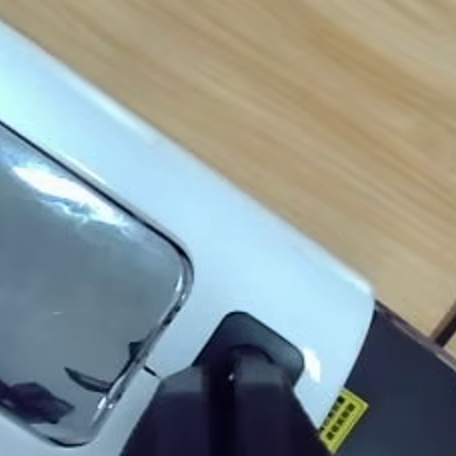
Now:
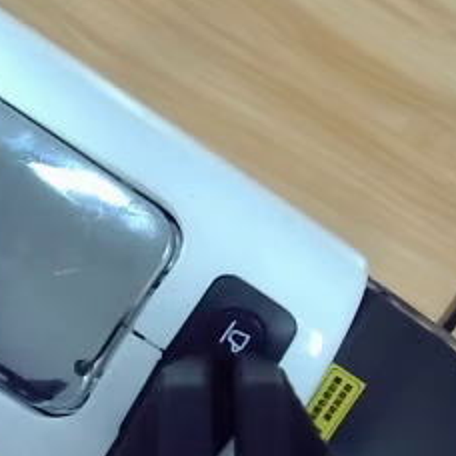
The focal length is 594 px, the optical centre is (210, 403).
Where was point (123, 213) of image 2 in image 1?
[135, 249]
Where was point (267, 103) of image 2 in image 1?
[272, 101]
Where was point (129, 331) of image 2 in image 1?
[140, 366]
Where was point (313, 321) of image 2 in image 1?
[320, 355]
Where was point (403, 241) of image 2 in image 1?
[405, 243]
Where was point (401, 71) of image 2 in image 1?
[408, 71]
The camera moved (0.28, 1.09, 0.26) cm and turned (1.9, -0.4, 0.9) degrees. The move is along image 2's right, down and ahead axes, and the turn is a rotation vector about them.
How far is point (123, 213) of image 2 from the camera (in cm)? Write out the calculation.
In image 1: (135, 249)
Lens distortion: small
Corrected for the turn = (135, 249) rotated by (-1.9, 0.4, -0.9) degrees = (138, 271)
Shift in y = 271 − 213 = 58 px
Pixels from centre = 271 − 403 = -132 px
Depth = (focal length × move down − pixels from centre × move ahead) ÷ shift = (594 × 1.09 − (-132) × 0.26) ÷ 58 = (647.46 − (-34.32)) ÷ 58 = 681.78 ÷ 58 = 11.8 cm
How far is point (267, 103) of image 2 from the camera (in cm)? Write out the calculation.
In image 1: (272, 101)
Lens distortion: small
Corrected for the turn = (272, 101) rotated by (-1.9, 0.4, -0.9) degrees = (271, 124)
Shift in y = 124 − 103 = 21 px
Pixels from centre = 124 − 403 = -279 px
Depth = (focal length × move down − pixels from centre × move ahead) ÷ shift = (594 × 1.09 − (-279) × 0.26) ÷ 21 = (647.46 − (-72.54)) ÷ 21 = 720 ÷ 21 = 34.3 cm
